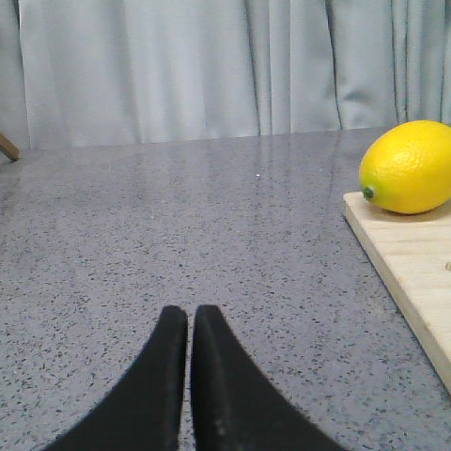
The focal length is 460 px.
To centre the lemon in a zoomed-in view, which direction should the view window pan, left or right?
Answer:
Right.
If the lemon gets towed away from the middle of the image, which side goes last, right or left?
Answer:
Left.
To bring the wooden board located at <443, 311> to the middle of the view, should the viewport pan right or left?
Answer:
Right.
